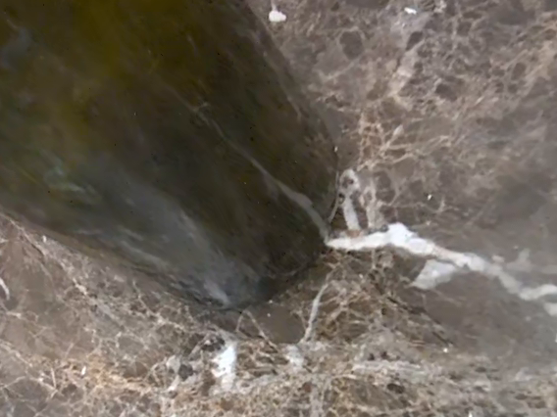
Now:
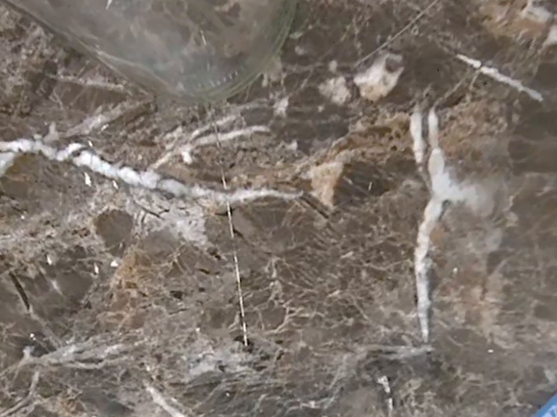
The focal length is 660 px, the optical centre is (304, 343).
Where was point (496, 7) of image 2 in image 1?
out of view
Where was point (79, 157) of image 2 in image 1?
[556, 304]
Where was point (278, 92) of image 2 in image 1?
out of view
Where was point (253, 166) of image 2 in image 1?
out of view
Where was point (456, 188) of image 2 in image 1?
out of view
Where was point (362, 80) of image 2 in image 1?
out of view
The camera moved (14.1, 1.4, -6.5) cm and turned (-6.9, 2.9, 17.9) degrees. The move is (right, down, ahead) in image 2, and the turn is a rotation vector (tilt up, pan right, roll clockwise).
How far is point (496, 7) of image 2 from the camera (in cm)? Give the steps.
Match in image 1: out of view, so can't triangulate
Estimated depth: about 20.9 cm
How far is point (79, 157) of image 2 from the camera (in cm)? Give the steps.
Match in image 1: (556, 304)
Lens distortion: small, but non-square pixels can throw off triangulation
Estimated depth: about 25.7 cm
